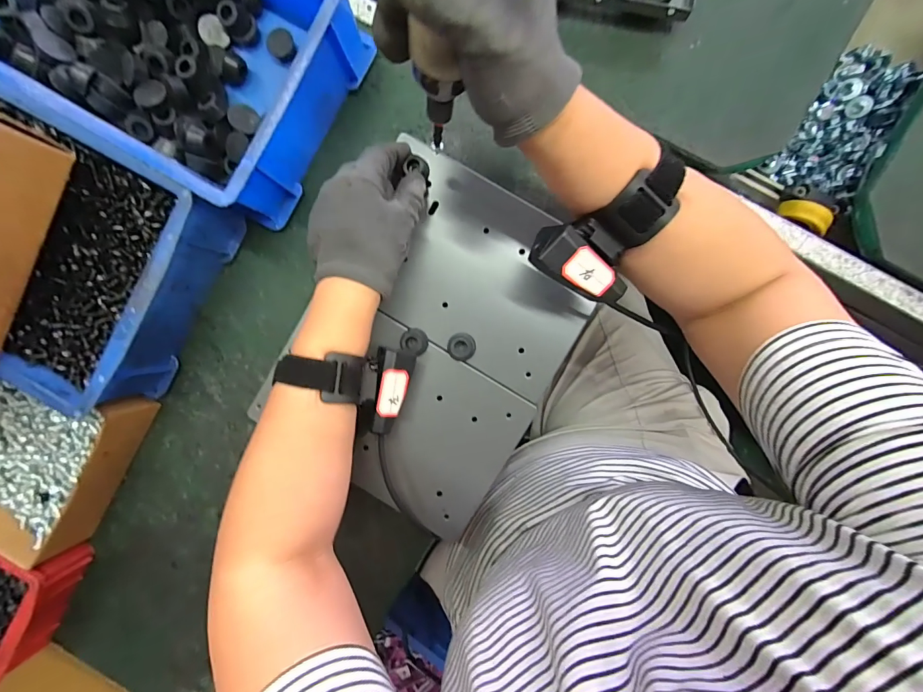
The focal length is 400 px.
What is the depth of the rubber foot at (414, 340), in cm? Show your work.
Endpoints: (399, 342), (428, 342)
Physical size ≈ 2.6 cm
Apparent size = 428 − 399 = 29 px
Distance = focal length × physical size ÷ apparent size = 400 × 2.6 ÷ 29 = 35.9 cm
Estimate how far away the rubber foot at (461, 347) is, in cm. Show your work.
Endpoints: (446, 347), (476, 347)
Physical size ≈ 2.7 cm
Apparent size = 476 − 446 = 30 px
Distance = focal length × physical size ÷ apparent size = 400 × 2.7 ÷ 30 = 36.0 cm
